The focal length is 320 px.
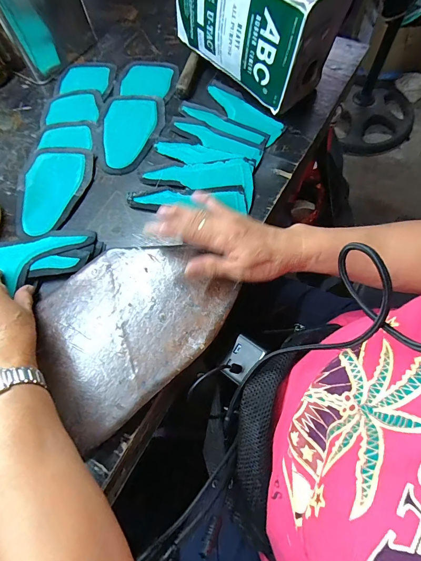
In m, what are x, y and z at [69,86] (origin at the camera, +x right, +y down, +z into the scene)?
(-0.245, -0.337, 0.549)

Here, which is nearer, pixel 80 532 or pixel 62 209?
pixel 80 532

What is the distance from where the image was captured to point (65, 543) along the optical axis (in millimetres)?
194

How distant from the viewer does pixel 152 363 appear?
0.334m

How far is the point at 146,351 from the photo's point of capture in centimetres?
34.1

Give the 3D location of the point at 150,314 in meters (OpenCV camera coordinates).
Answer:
(-0.068, 0.038, 0.358)

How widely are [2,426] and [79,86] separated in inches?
21.62

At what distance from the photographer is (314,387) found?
25.8 cm

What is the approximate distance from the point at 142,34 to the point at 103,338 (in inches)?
23.34

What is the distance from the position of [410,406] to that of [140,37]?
0.725m

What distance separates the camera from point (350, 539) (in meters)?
0.167

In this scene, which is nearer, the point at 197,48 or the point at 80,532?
the point at 80,532

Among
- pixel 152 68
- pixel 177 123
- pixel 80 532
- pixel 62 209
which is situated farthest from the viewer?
pixel 152 68

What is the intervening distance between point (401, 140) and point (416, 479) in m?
1.602

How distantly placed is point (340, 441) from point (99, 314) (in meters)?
0.269

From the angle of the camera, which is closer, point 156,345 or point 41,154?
point 156,345

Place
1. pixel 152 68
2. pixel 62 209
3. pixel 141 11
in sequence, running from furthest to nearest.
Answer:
pixel 141 11 > pixel 152 68 > pixel 62 209

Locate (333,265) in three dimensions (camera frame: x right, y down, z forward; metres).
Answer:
(0.133, -0.016, 0.343)

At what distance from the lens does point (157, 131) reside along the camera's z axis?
1.644 feet

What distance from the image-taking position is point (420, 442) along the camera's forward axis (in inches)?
6.81

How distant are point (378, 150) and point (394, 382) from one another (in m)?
1.483

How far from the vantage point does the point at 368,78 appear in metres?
1.459

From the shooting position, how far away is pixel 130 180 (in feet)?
1.519
